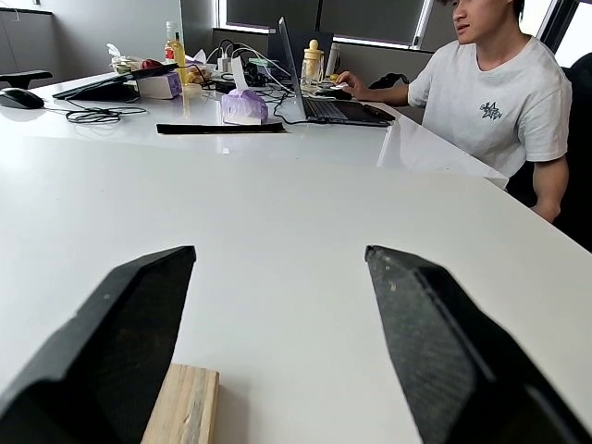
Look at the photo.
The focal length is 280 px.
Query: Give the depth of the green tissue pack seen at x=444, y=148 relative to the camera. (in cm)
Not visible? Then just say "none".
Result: none
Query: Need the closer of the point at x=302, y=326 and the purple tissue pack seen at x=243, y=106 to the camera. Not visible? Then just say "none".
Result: the point at x=302, y=326
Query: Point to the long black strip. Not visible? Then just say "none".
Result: x=220, y=128
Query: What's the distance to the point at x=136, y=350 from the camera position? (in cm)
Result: 6 cm
